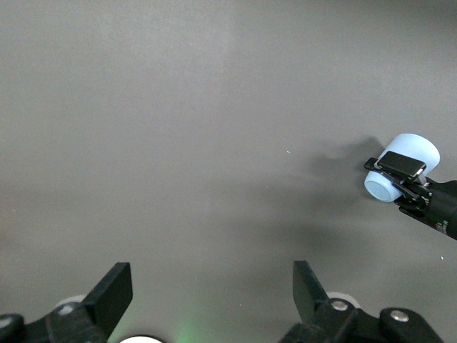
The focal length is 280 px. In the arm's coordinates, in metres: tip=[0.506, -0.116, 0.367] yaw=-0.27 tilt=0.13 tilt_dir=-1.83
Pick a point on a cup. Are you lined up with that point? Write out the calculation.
Cup: at (414, 148)
Going straight down, the gripper lands at: (225, 164)
Gap right in the picture ≈ 0.303 m
Gap up in the picture ≈ 0.038 m
Picture right, in the arm's axes = (cos(yaw), sin(yaw)) = (cos(-0.27), sin(-0.27)) = (0.964, -0.267)
Picture up, in the arm's axes = (-sin(yaw), cos(yaw)) = (0.267, 0.964)
Move = gap right * picture right + gap up * picture up = 0.303 * (0.964, -0.267) + 0.038 * (0.267, 0.964) = (0.302, -0.044) m
Target = tip + move = (0.506, -0.116) + (0.302, -0.044) = (0.808, -0.160) m
Length of the move = sqrt(0.302^2 + (-0.044)^2) = 0.305 m
Lined up (within 0.02 m)? 0.305 >= 0.02, so no
